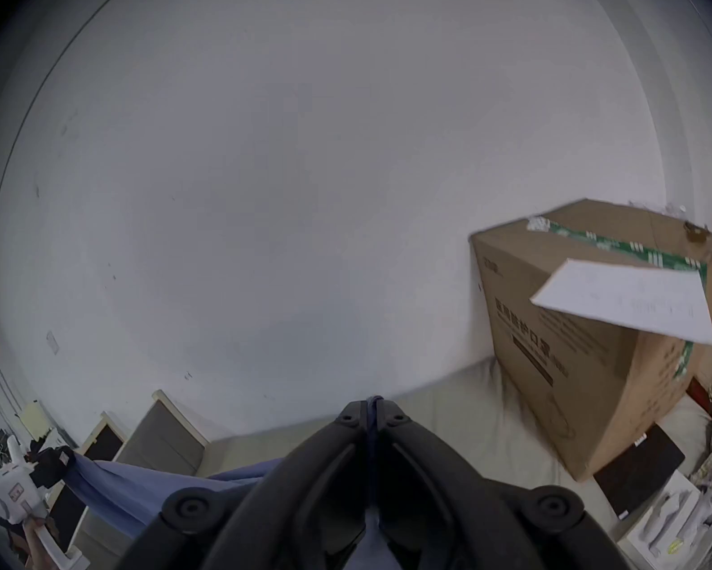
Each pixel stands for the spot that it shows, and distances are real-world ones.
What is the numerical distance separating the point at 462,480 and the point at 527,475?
0.716 meters

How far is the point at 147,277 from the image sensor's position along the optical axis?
79.2 centimetres

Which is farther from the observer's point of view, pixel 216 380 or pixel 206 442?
pixel 206 442

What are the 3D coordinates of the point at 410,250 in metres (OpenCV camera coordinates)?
(0.167, -0.107, 0.772)

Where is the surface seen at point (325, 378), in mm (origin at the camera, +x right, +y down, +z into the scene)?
(-119, 353, 925)

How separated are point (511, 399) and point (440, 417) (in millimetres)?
253

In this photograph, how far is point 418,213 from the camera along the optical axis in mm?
731

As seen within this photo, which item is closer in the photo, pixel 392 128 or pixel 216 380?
pixel 392 128

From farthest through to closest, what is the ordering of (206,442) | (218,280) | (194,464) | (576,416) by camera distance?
(206,442) → (194,464) → (218,280) → (576,416)

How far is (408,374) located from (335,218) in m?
0.623

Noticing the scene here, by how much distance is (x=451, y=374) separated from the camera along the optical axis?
0.918 meters

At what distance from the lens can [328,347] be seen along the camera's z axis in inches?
34.68

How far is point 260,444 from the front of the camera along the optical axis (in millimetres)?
941

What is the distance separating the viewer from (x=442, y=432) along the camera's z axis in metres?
0.697

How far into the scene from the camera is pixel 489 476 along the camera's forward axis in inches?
19.19

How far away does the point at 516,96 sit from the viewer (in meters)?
0.567

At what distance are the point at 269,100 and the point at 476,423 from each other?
46.30 inches

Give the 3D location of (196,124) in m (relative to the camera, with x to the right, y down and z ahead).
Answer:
(-0.517, -0.523, 0.619)

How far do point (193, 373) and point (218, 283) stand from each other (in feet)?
1.556

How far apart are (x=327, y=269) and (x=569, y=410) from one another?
76.7 centimetres

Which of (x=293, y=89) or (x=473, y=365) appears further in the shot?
(x=473, y=365)

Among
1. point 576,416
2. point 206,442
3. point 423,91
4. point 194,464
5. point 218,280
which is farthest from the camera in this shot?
point 206,442

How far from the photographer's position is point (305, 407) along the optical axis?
0.976m
